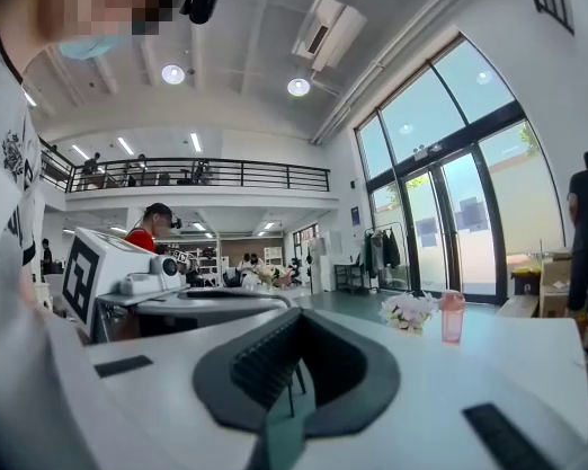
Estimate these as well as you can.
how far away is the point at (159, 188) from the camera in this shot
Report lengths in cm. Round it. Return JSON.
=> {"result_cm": 316}
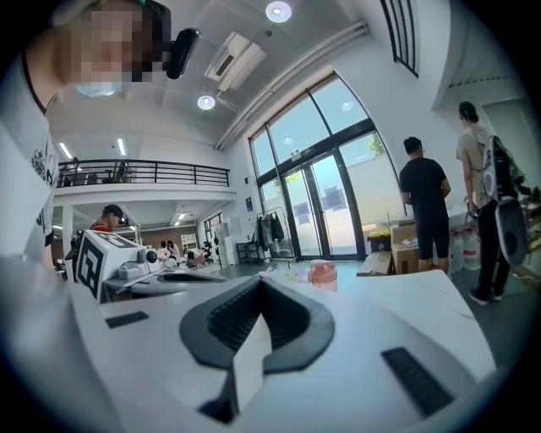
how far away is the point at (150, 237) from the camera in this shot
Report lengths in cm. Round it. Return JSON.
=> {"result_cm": 501}
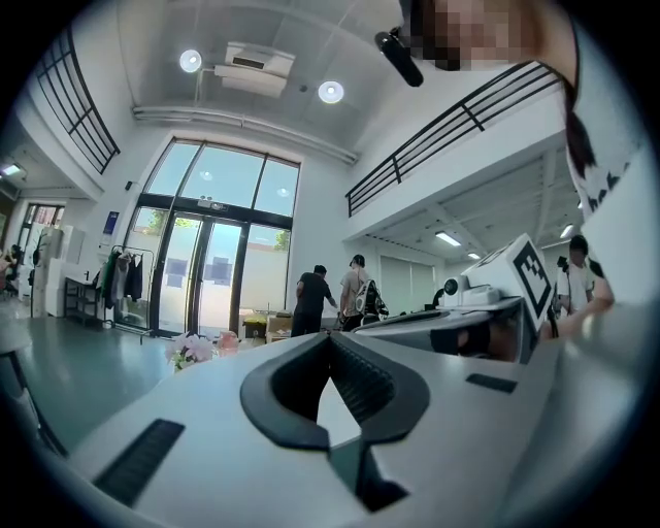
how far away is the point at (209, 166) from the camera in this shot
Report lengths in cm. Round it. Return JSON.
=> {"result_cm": 263}
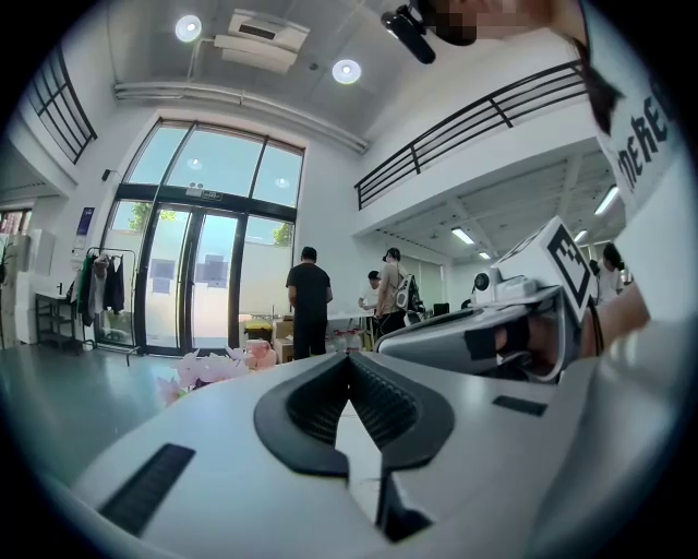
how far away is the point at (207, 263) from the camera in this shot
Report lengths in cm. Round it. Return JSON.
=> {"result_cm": 210}
